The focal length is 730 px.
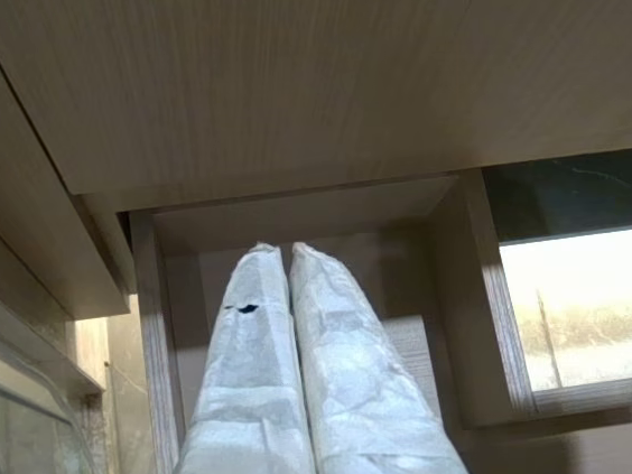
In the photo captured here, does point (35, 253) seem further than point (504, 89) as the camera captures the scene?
Yes

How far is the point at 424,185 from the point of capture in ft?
1.949

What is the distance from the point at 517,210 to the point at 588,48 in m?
0.370

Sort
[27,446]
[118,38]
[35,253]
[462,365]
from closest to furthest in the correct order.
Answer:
1. [118,38]
2. [35,253]
3. [27,446]
4. [462,365]

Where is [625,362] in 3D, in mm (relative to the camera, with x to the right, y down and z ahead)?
(277, 117, 695)

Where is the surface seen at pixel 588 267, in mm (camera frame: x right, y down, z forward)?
(255, 32, 734)

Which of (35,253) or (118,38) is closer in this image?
(118,38)

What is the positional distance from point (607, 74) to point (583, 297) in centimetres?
34.7

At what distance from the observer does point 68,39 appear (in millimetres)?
291

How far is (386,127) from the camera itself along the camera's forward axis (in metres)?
0.431

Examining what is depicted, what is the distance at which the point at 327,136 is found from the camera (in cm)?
42.8

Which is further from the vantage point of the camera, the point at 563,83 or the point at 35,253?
the point at 35,253

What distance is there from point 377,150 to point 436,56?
0.103 m

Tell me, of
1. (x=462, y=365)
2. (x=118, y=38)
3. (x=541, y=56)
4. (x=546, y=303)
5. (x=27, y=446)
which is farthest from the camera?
(x=546, y=303)

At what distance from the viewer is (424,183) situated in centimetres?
58.8

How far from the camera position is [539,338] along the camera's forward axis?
27.52 inches

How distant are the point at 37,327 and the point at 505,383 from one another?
0.350 m

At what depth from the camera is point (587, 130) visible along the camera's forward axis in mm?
495

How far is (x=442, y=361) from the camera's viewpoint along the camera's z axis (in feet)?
2.139

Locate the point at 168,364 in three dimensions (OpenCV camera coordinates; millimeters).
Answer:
(-112, 96, 530)

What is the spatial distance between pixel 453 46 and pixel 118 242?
0.968 ft

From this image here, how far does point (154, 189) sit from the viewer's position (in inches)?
18.64

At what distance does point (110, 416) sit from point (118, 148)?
0.511 metres
